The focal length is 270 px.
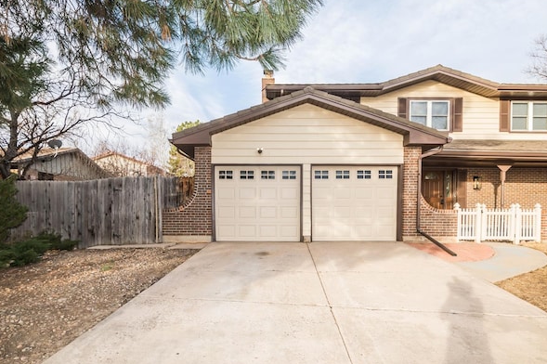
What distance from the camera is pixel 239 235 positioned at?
25.8ft

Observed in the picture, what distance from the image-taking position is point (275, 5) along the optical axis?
3.02m

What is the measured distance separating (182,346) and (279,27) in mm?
3548

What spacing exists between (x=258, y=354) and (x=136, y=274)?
344 cm

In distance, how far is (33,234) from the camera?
7802mm

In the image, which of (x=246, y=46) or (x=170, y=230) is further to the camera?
(x=170, y=230)

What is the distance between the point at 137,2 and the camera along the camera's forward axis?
3061 mm

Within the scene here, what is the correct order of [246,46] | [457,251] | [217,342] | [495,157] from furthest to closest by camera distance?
[495,157]
[457,251]
[246,46]
[217,342]

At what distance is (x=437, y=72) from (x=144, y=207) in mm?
11187

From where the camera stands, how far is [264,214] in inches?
309

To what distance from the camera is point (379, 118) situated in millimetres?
7473

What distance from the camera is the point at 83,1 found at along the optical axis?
140 inches

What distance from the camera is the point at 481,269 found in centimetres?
541

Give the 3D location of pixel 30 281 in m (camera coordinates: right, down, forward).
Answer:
(-4.22, 1.74, 4.67)

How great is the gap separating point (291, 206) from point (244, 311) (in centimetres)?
463

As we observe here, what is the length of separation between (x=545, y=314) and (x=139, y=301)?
17.9 ft

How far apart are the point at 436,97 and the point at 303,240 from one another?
7.85 meters

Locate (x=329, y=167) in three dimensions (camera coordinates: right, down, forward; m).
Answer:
(1.64, -0.42, 7.91)

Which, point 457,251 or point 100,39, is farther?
point 457,251

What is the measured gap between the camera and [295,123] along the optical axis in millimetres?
7825

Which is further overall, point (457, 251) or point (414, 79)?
point (414, 79)

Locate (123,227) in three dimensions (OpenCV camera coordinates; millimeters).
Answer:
(-4364, 1339, 7818)

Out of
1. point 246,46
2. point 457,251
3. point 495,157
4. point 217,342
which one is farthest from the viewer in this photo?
point 495,157
